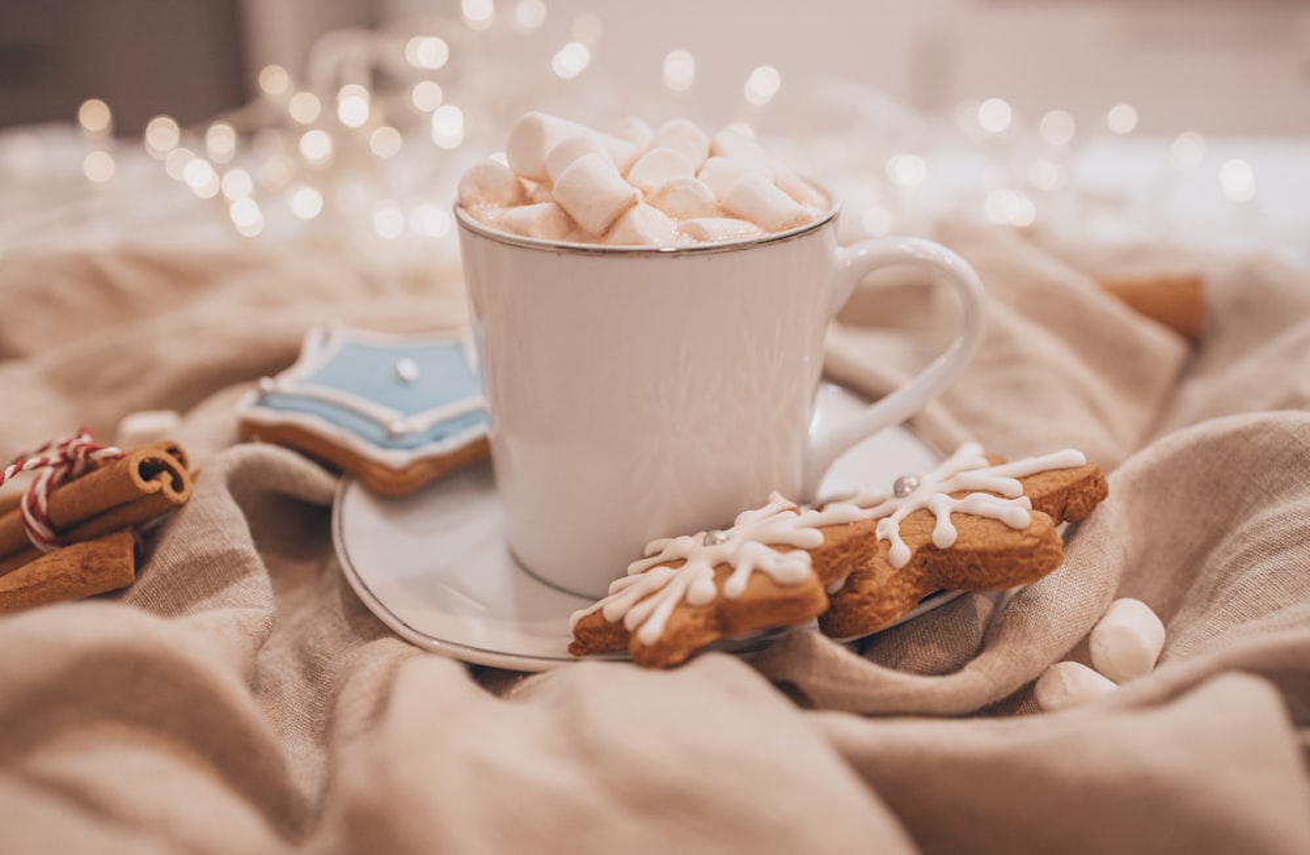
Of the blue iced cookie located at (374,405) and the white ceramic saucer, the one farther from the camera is the blue iced cookie.
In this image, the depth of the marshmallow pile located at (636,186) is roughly 28.1 cm.
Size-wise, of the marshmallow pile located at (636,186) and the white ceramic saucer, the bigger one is the white ceramic saucer.
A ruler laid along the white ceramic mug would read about 11.0 cm.
